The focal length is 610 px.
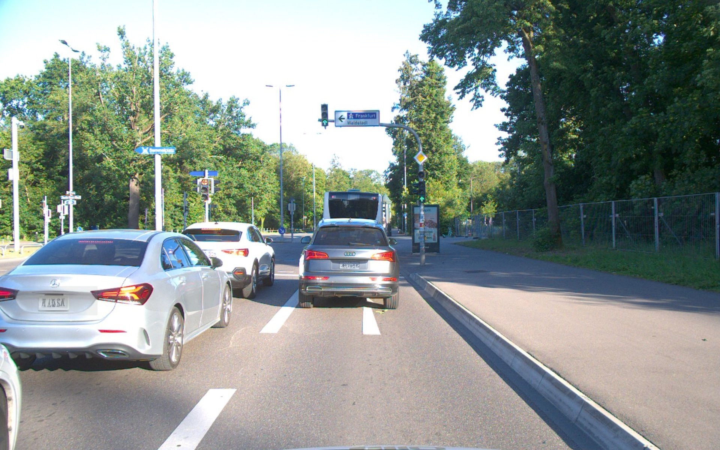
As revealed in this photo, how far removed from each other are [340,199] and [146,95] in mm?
36119

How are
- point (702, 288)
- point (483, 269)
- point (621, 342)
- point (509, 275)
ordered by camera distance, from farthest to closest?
point (483, 269) → point (509, 275) → point (702, 288) → point (621, 342)

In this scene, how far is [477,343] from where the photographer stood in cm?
805

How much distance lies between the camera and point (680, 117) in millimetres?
21747

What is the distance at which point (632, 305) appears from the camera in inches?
391

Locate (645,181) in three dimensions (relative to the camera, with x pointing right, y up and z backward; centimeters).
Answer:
(1061, 144, -2297)

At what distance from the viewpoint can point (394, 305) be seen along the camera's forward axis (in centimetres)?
1097

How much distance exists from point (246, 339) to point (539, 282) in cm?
824

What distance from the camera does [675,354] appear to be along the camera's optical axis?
6281 millimetres

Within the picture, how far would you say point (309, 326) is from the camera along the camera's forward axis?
9294 mm

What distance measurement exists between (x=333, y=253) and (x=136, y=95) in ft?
151

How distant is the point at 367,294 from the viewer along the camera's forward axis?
33.9 feet

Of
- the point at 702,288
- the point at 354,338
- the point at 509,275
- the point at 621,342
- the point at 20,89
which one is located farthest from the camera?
the point at 20,89

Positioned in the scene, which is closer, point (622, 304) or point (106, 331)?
point (106, 331)

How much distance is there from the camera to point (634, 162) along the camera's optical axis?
81.1 feet

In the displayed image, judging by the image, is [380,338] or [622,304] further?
[622,304]

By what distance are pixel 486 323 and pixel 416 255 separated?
67.7 ft

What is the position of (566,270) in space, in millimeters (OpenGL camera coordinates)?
(5634, -1303, -16998)

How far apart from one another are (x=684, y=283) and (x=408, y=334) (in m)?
7.26

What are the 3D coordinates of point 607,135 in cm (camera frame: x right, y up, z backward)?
(1165, 392, -2919)

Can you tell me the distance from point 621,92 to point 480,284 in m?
19.5

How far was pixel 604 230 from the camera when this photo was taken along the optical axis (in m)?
27.3
